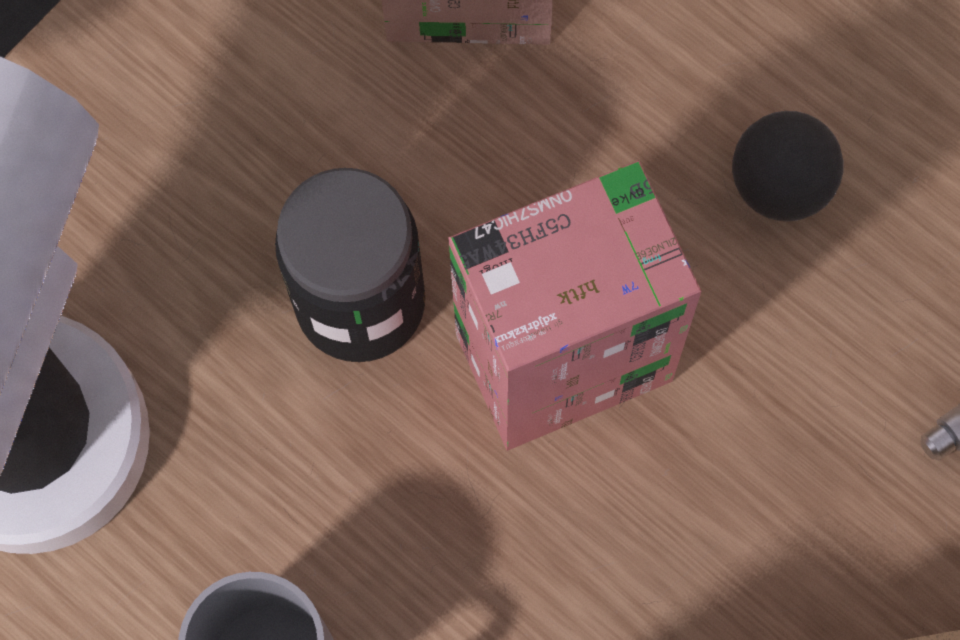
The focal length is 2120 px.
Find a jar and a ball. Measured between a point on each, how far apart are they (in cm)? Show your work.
Jar: pixel (351, 264), depth ≈ 97.9 cm
Ball: pixel (787, 166), depth ≈ 105.9 cm
Offset in the image plane ≈ 21.9 cm
Depth offset = 105.9 - 97.9 = 8.0 cm
Total distance = √(offset in the image plane² + depth offset²) = √(21.9² + 8.0²) = 23.3 cm
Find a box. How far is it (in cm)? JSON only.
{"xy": [572, 303], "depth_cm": 92.6}
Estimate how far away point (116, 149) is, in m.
1.123
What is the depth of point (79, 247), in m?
1.109
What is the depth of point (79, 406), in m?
1.024
